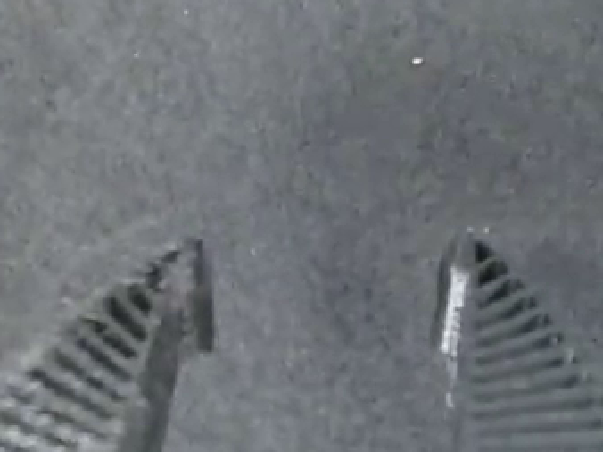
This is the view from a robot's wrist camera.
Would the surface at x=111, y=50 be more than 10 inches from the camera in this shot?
No

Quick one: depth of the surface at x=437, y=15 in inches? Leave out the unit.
5.6

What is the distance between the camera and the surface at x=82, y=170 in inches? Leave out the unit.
5.9

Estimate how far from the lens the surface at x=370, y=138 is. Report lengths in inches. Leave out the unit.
5.8

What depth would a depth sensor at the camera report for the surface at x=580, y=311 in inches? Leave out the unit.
5.9

